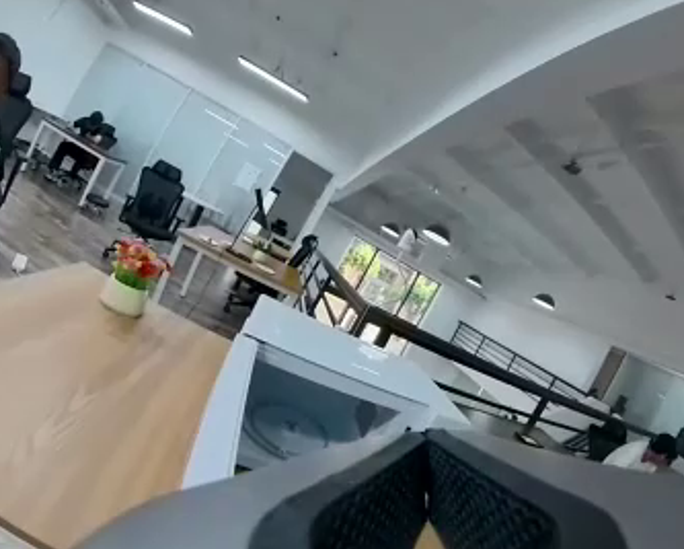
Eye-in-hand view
How far into the scene is the spot at pixel column 337, row 31, counting from the camera? I need it in cm. Answer: 322 centimetres.
What is the range offset of the spot at pixel column 224, row 114 behind the spot at pixel column 266, row 253? I need it in cm. Answer: 186 centimetres.
Which is further into the scene, the spot at pixel column 584, row 144 or the spot at pixel column 167, row 64? Answer: The spot at pixel column 167, row 64.
The spot at pixel column 422, row 490: more than 7 centimetres from the lens or not? Answer: Yep.
